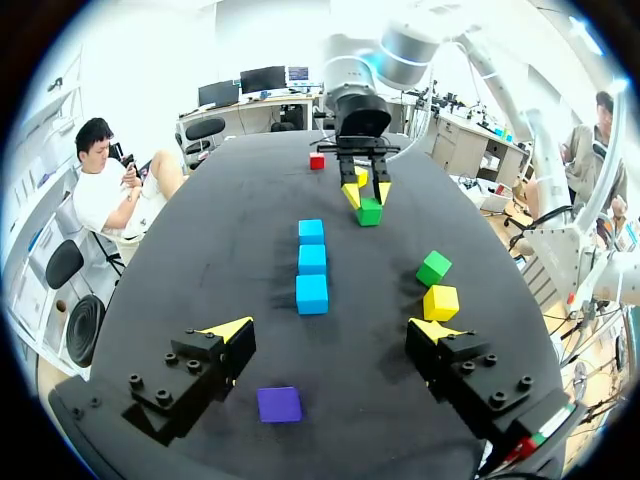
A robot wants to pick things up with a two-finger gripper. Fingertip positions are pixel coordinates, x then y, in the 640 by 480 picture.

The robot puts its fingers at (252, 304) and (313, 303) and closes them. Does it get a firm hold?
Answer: No

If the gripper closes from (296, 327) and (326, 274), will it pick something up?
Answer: Yes

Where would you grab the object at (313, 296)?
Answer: [[288, 300], [336, 298]]

